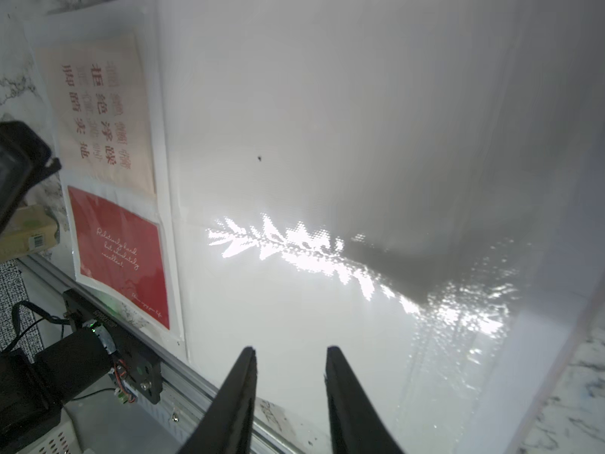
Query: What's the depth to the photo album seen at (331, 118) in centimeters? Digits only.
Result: 10.9
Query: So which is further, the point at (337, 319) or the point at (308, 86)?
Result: point at (337, 319)
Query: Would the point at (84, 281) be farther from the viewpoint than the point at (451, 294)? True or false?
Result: true
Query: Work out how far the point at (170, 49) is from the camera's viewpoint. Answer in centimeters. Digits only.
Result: 13.6
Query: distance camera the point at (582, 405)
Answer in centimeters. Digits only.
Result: 11.2
